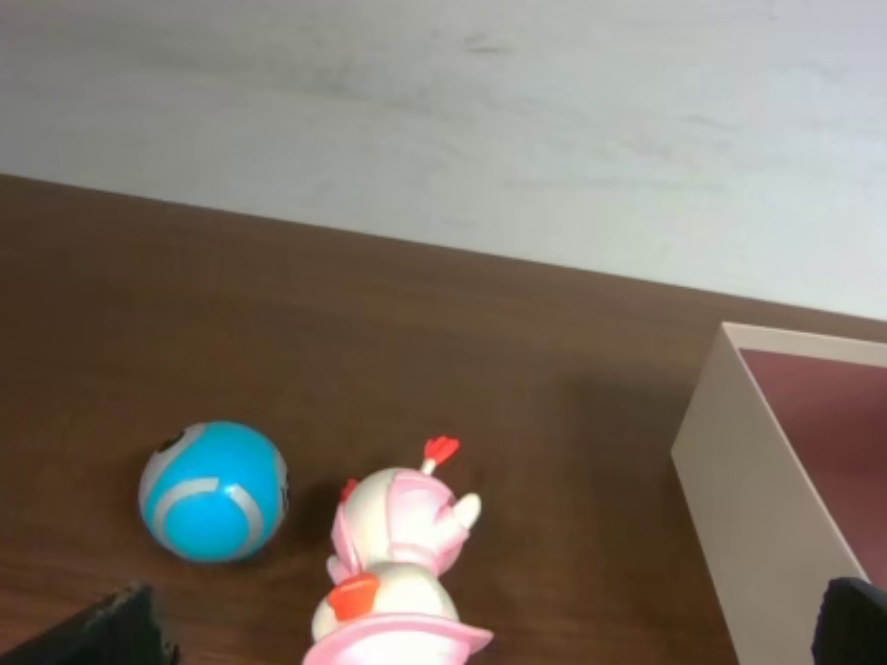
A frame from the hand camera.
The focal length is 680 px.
> Of the pink-and-white toy at [394, 647] and the blue ball toy at [216, 473], which one is farther from the camera?
a. the blue ball toy
b. the pink-and-white toy
a. the blue ball toy
> Width across the blue ball toy at [216, 473], please.
a. 5.6 centimeters
b. 10.1 centimeters
a. 5.6 centimeters
> What's the length of the vector from the pink-and-white toy at [394, 647] to the blue ball toy at [216, 473]?
a. 19.0 centimeters
b. 5.3 centimeters
c. 2.8 centimeters
d. 10.0 centimeters
d. 10.0 centimeters
